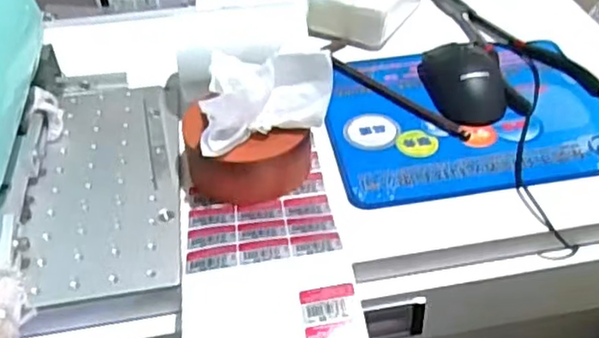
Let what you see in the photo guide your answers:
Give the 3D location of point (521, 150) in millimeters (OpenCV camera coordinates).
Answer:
(183, -15, 534)

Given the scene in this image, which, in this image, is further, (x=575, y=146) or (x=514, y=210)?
(x=575, y=146)

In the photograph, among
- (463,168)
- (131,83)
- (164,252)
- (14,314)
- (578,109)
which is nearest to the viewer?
(14,314)

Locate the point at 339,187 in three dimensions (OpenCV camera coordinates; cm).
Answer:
(3.2, 1.5, 52.0)

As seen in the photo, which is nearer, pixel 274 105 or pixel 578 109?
pixel 274 105

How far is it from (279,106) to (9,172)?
20.0 cm

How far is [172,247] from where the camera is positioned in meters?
0.475

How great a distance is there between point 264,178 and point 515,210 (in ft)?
0.626

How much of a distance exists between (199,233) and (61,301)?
0.328ft

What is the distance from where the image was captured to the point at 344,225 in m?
0.477

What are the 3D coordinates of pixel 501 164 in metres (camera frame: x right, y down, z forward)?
(0.164, -0.004, 0.525)

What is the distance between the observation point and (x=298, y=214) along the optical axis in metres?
0.494

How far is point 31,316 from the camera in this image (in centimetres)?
43.8

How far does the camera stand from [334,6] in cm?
66.2

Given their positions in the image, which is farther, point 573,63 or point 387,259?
point 573,63

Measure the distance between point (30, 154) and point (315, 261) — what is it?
0.806 ft

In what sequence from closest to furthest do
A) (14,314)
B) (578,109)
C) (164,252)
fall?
(14,314)
(164,252)
(578,109)

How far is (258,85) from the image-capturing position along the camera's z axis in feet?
1.585

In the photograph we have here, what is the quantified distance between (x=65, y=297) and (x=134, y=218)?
7.7cm

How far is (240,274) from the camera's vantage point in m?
0.438

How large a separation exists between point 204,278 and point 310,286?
7.0 centimetres

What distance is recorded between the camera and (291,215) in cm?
49.3

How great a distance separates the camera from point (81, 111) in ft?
1.976
